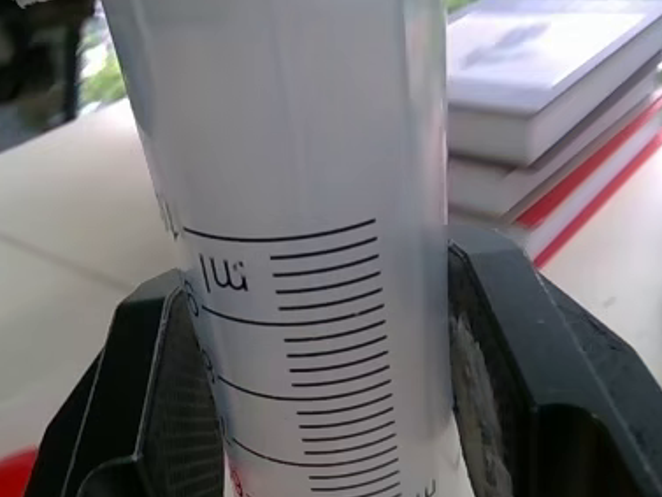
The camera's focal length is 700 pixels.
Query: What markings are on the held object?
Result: It has black horizontal graduation lines, some longer than others, with dark characters beside them.
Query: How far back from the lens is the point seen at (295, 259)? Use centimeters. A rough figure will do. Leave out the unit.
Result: 8
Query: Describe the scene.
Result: A black gripper holds a translucent whitish cylinder with dark graduation lines. Behind it is a pale surface with a stack of books on the right. Some greenery shows in the blurry background, and part of something red is at the lower left.
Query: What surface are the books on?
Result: The books are on a smooth, pale, whitish surface.
